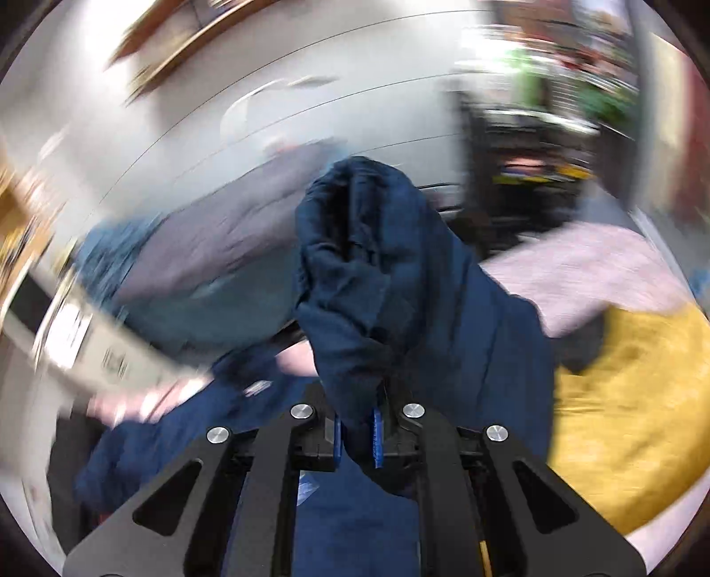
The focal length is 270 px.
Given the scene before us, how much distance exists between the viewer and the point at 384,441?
2.77 inches

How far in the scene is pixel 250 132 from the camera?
116.2cm

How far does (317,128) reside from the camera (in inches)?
44.43

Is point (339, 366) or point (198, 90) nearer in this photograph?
point (339, 366)

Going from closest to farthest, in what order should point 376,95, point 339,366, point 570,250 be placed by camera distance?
point 339,366 → point 570,250 → point 376,95

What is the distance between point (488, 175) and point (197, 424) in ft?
3.052

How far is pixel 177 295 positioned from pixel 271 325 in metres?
0.464

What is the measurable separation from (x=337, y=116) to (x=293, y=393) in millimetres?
1160

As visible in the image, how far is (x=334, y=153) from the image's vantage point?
0.997m

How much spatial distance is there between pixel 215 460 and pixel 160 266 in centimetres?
130.6

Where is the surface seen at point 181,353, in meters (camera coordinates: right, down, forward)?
(-1.213, 0.456, 1.613)

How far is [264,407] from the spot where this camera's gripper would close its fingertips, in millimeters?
367

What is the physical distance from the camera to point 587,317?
292mm

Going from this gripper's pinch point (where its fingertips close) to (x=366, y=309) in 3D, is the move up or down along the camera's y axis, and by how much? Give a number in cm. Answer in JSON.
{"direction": "up", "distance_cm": 3.0}

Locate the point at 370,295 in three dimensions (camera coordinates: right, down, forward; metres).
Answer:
(0.006, 0.002, 0.090)

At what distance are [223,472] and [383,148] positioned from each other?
1347mm

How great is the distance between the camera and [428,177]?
4.176 ft

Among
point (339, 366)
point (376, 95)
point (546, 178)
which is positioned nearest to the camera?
point (339, 366)

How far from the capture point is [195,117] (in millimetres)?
1081

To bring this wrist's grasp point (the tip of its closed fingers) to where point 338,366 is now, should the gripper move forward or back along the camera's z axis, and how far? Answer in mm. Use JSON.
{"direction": "back", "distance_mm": 46}

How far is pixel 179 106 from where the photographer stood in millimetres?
1013

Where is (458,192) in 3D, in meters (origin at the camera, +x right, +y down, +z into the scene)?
(0.511, -0.468, 1.207)

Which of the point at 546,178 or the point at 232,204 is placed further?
the point at 232,204

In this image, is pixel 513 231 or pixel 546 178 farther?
pixel 513 231

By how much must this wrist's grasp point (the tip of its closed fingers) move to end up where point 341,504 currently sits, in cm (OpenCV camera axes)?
(-1.6, 23.4, 13.4)

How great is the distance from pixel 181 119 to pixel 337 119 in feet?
2.940

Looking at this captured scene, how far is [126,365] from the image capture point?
1.003 m
